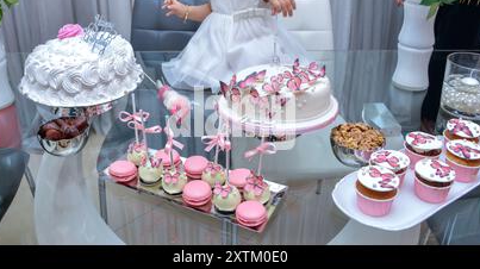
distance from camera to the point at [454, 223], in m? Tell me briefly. From the lens, the point at [454, 223] is about 1.536m away.
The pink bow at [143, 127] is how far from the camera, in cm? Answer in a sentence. In this image, the depth of the pink bow at [143, 127] is roughly 167.2cm.
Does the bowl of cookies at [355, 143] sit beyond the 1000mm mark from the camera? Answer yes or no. Yes.
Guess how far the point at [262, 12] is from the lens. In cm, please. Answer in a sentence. From where the picture was taken, the point at [262, 12] is about 203.3cm away.
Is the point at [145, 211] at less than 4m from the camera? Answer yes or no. Yes.
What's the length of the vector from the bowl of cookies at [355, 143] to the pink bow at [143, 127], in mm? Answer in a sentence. The actual distance between the bowl of cookies at [355, 143] and the pink bow at [143, 127] is close to 426mm.
